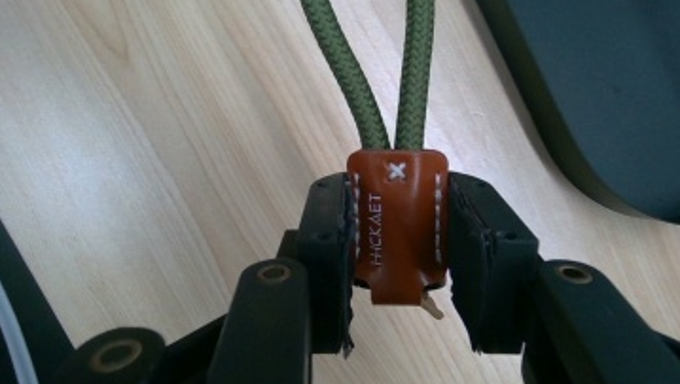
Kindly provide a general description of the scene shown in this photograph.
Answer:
A black robotic gripper holds a brown leather piece with white stitching, which is attached to a looped green braided cord. Beneath it is a light surface with a wood grain. A dark object with a rounded corner is partly visible at the upper right.
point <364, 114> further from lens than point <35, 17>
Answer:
no
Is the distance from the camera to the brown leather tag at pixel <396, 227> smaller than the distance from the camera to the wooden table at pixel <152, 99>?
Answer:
yes
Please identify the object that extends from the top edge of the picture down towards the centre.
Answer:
A green braided cord
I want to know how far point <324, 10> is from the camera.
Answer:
about 9.2 cm
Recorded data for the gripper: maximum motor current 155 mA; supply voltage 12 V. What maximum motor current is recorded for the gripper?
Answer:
155 mA
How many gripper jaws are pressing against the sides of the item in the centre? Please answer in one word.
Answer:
Two
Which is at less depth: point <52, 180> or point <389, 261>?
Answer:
point <389, 261>
